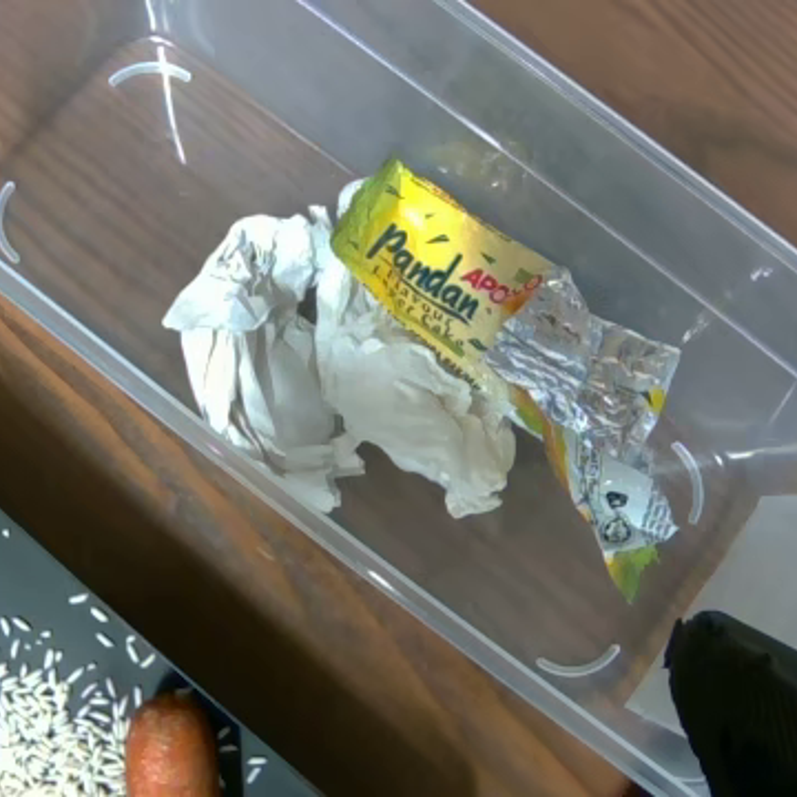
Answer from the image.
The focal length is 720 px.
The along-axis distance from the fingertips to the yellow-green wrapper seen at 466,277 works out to 16.4 cm.
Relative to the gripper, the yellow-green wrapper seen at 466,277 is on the right.
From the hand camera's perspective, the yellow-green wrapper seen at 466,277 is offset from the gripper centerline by 0.3 cm up.
